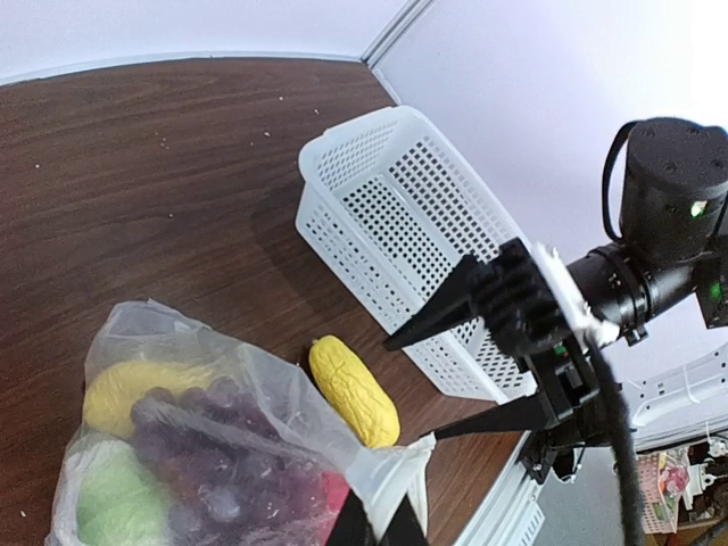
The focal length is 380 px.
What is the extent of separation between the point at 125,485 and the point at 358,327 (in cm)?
28.2

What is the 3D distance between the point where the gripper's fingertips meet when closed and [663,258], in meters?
0.18

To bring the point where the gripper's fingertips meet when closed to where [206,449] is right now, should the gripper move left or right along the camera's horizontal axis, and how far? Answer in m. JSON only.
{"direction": "left", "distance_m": 0.115}

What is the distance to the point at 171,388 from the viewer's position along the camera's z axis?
245 mm

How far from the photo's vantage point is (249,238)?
1.237 feet

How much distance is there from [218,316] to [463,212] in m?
0.37

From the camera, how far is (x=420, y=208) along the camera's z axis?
0.55m

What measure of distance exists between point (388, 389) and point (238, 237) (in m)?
0.23

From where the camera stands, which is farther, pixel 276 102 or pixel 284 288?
pixel 276 102

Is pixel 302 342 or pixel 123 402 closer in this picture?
pixel 123 402

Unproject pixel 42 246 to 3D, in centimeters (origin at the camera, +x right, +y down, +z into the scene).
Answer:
(-28.5, -3.3, 24.4)

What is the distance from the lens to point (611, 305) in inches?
7.12

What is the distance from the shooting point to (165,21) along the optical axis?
0.36 meters

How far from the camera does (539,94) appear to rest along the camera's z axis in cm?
56.6

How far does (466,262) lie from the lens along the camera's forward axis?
8.09 inches

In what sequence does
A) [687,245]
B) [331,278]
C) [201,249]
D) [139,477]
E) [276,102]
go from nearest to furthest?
[687,245], [139,477], [201,249], [331,278], [276,102]

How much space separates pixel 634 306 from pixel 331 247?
282 mm

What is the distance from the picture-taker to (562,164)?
58.9 centimetres

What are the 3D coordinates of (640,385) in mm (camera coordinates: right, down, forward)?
(362, 135, 420)

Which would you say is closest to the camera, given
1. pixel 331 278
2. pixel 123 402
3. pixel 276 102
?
pixel 123 402

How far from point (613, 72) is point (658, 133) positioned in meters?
0.50

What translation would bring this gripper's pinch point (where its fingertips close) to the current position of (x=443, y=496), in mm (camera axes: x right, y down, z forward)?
(78, 189, 294)

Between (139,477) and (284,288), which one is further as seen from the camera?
(284,288)

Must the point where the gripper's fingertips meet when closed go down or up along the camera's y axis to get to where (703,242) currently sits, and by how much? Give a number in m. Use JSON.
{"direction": "up", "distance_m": 0.074}

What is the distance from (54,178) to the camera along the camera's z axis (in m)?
0.27

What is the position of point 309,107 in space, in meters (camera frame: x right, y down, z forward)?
(-0.095, -0.264, 0.523)

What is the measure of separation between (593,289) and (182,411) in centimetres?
27.4
